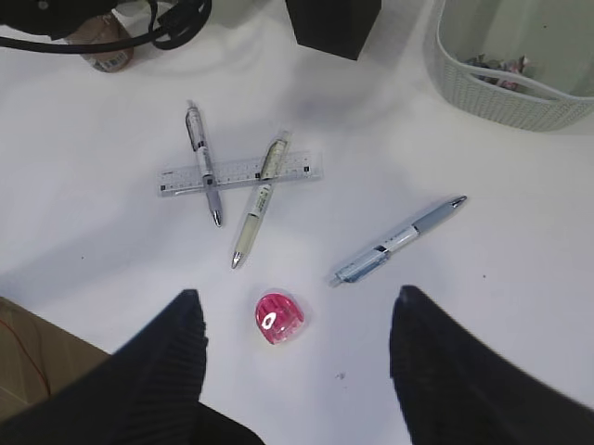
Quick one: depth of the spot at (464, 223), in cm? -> 41.6 cm
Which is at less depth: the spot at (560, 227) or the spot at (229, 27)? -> the spot at (560, 227)
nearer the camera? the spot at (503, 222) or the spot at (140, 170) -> the spot at (503, 222)
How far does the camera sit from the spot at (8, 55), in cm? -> 57.8 cm
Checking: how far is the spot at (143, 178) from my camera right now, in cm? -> 49.1 cm
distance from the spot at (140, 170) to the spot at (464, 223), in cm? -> 33.6 cm
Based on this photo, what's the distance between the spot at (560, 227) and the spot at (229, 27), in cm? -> 40.1 cm
